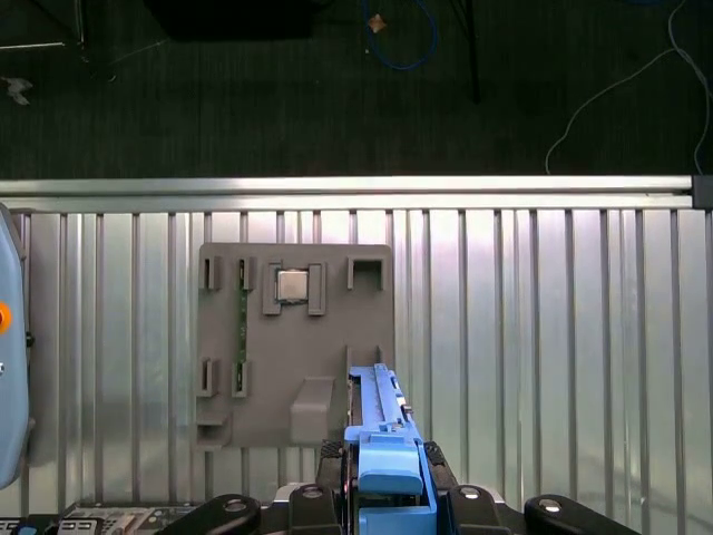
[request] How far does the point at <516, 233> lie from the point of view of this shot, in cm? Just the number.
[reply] 48.5
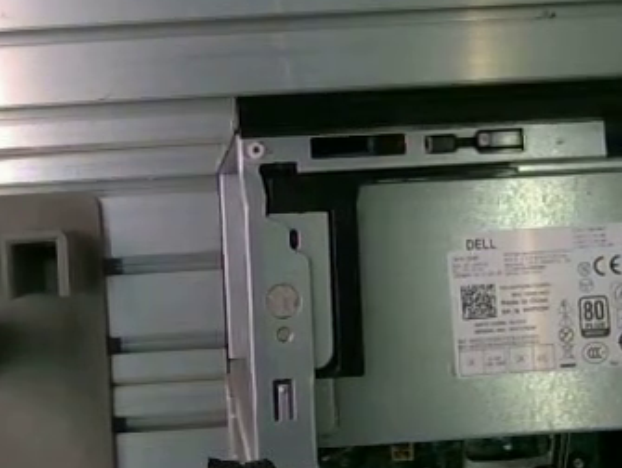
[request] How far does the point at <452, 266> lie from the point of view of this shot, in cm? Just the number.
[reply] 22.3
